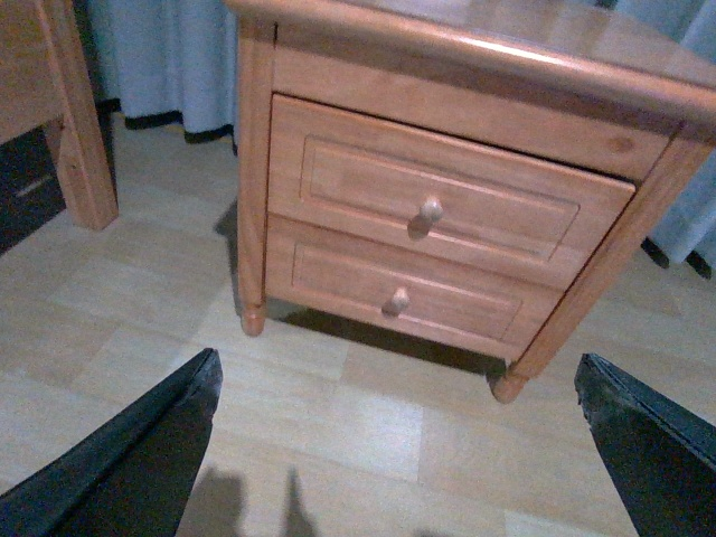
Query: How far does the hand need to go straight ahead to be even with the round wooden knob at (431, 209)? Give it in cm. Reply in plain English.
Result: Still 35.8 cm.
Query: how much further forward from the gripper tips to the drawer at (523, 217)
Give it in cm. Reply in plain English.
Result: The drawer at (523, 217): 35.0 cm.
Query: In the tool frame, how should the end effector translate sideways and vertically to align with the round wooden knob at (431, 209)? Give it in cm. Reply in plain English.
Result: It's 6.8 cm to the right and 10.4 cm down in the gripper's frame.
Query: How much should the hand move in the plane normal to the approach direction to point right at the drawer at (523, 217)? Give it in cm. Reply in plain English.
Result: The in-plane displacement from the gripper axis to the drawer at (523, 217) amounts to 16.3 cm to the right and 10.9 cm down.
